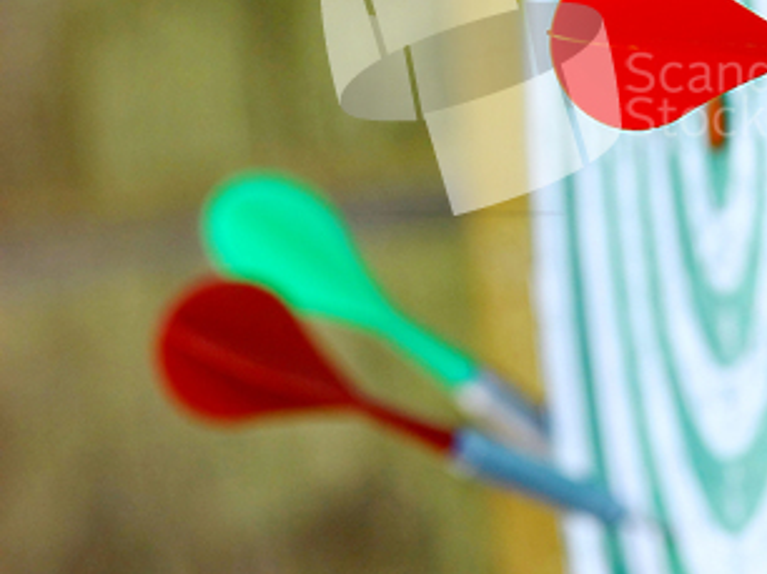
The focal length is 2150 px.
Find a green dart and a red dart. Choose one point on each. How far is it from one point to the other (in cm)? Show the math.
Green dart: at (347, 289), depth: about 54.0 cm
Red dart: at (289, 374), depth: about 49.8 cm
Difference in the image plane: about 1.7 cm
Depth difference = 54.0 - 49.8 = 4.2 cm
Total distance = sqrt(difference in the image plane^2 + depth difference^2) = sqrt(1.7^2 + 4.2^2) = 4.5 cm
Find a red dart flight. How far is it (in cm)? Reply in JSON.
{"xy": [678, 43], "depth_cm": 35.8}
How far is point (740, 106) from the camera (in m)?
0.485
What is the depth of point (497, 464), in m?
0.503
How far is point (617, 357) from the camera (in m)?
0.562
